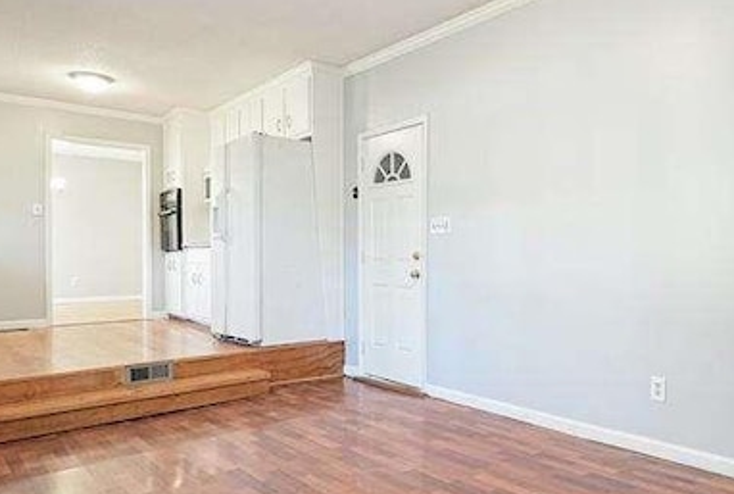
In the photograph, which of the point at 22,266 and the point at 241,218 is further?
the point at 22,266

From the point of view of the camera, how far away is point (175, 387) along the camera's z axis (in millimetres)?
4434

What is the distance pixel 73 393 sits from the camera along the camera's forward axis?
167 inches

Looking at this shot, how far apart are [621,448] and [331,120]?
147 inches

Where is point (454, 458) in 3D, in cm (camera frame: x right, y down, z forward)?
(48, 114, 304)

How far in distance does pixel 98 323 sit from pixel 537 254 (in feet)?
18.6

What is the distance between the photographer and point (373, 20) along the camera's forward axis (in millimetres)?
4348

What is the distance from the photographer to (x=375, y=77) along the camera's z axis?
16.8 ft

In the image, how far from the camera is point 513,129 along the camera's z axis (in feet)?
12.4

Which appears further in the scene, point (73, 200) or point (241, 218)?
point (73, 200)

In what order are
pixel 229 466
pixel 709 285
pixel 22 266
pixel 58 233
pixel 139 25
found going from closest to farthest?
pixel 709 285, pixel 229 466, pixel 139 25, pixel 22 266, pixel 58 233

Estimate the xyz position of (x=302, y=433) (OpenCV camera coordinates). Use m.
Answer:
(-0.37, 1.16, 3.64)

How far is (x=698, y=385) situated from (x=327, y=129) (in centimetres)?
381

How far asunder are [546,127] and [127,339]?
4.43 metres

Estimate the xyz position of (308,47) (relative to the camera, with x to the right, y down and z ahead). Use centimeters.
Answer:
(-44, -163, 498)

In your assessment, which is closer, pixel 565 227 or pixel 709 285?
pixel 709 285

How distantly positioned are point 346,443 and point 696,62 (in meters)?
2.82

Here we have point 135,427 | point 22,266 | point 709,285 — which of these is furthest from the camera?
point 22,266

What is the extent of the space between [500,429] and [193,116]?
5.59m

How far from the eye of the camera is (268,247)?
520 centimetres

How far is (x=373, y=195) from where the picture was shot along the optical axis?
16.7 feet

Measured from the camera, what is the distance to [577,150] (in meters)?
3.33

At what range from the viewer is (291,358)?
202 inches
